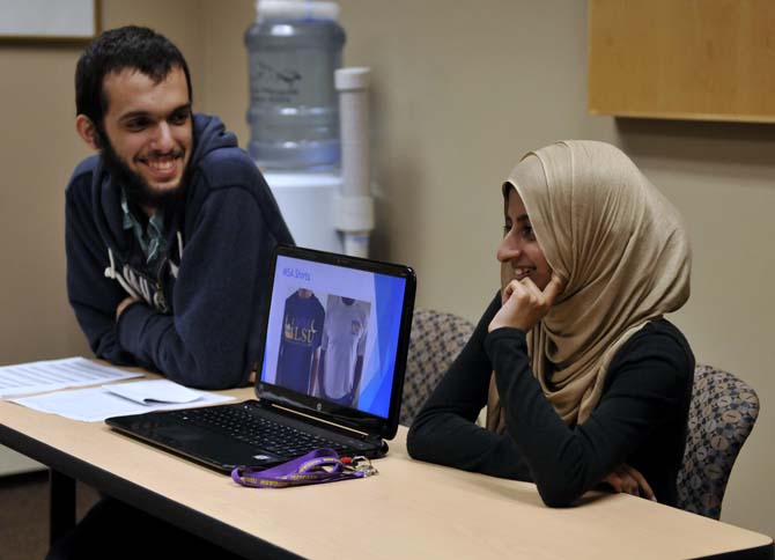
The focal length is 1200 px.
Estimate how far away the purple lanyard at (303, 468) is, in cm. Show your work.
Edge pixels: (231, 478), (369, 459)
Actual size ≈ 21.6 cm
Size in the image = √((369 - 231)² + (478 - 459)²) = 139 px
Depth = focal length · actual size / size in the image = 1200 · 21.6 / 139 = 186.5 cm
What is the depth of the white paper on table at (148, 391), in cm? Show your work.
Edge pixels: (110, 394), (198, 391)
Actual size ≈ 17.9 cm
Size in the image = √((198 - 110)² + (394 - 391)²) = 88 px
Depth = focal length · actual size / size in the image = 1200 · 17.9 / 88 = 244.1 cm
